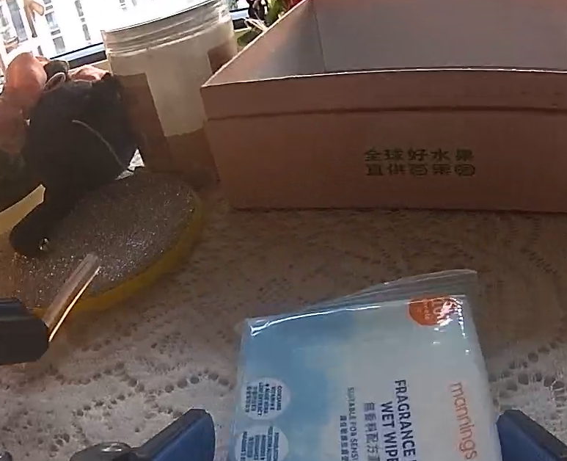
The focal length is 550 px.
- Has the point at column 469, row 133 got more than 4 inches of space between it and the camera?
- yep
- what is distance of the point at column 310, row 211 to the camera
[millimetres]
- approx. 260 millimetres
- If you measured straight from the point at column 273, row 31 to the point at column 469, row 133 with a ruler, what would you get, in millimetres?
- approx. 151 millimetres
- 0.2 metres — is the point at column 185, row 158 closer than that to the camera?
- nope
